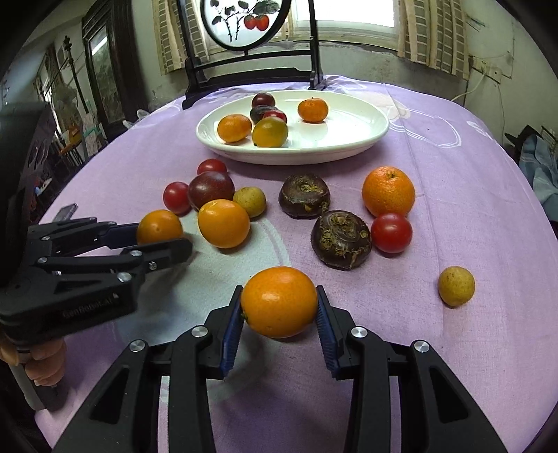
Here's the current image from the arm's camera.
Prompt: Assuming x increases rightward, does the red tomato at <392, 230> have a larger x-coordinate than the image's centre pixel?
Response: yes

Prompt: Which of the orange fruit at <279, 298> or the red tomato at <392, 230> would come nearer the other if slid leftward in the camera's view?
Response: the red tomato

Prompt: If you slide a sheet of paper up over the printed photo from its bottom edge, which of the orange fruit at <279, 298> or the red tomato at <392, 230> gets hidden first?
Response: the orange fruit

